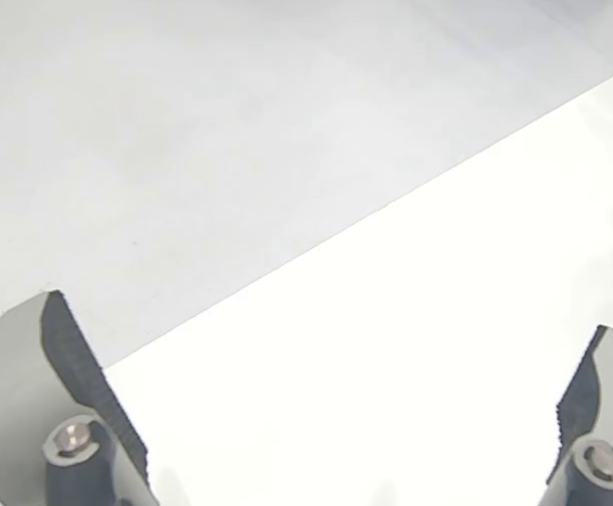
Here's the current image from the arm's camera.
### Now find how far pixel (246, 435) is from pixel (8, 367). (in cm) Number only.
20.4

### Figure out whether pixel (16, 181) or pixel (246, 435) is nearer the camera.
pixel (246, 435)

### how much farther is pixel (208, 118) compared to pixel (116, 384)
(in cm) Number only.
105.4

